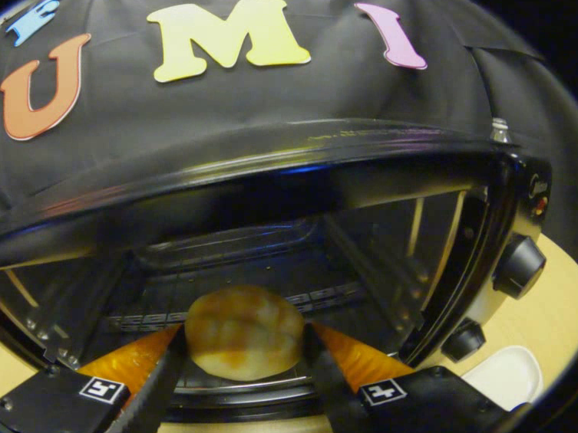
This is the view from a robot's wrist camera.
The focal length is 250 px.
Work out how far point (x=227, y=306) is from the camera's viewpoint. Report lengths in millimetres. 127
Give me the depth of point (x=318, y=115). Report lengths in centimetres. 51.5
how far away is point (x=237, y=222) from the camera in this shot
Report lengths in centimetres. 7.0
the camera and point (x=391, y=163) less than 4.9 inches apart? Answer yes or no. Yes
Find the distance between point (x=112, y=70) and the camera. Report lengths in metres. 0.350
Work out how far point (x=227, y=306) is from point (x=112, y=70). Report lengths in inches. 24.2
